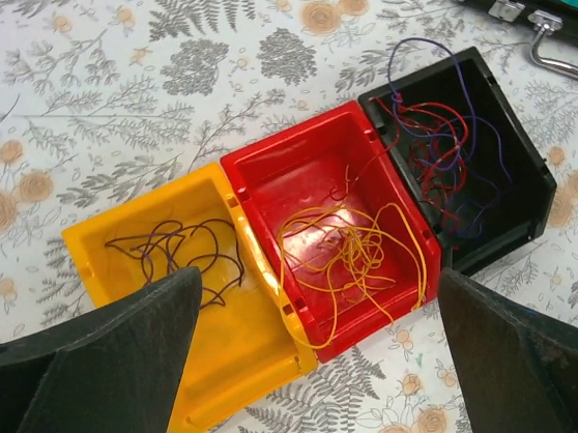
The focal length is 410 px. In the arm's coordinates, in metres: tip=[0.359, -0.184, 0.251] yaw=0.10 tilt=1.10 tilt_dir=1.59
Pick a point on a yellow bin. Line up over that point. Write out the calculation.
Yellow bin: pixel (244, 354)
Going straight down, the gripper lands at: (289, 298)
Error right in the image ≈ -0.032 m
Error up in the image ≈ -0.046 m
Image right, in the arm's axes = (cos(yaw), sin(yaw)) = (cos(0.10), sin(0.10)) = (0.995, 0.100)
Image up, in the arm's axes = (-sin(yaw), cos(yaw)) = (-0.100, 0.995)
Move = error right × image right + error up × image up = -0.032 × (0.995, 0.100) + (-0.046) × (-0.100, 0.995) = (-0.027, -0.049) m
Goal = tip + move = (0.359, -0.184) + (-0.027, -0.049) = (0.332, -0.233) m
Length of the move = √((-0.027)² + (-0.049)²) = 0.056 m
Lined up before the move (within 0.02 m)? 0.056 ≥ 0.02, so no
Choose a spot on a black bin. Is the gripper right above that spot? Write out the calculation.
Black bin: pixel (510, 225)
Going straight down, the gripper lands at: (289, 298)
Error right in the image ≈ 0.219 m
Error up in the image ≈ 0.075 m
Image right, in the arm's axes = (cos(yaw), sin(yaw)) = (cos(0.10), sin(0.10)) = (0.995, 0.100)
Image up, in the arm's axes = (-sin(yaw), cos(yaw)) = (-0.100, 0.995)
Move = error right × image right + error up × image up = 0.219 × (0.995, 0.100) + 0.075 × (-0.100, 0.995) = (0.210, 0.097) m
Goal = tip + move = (0.359, -0.184) + (0.210, 0.097) = (0.569, -0.087) m
Length of the move = √(0.210² + 0.097²) = 0.231 m
Lined up (within 0.02 m)? 0.231 ≥ 0.02, so no
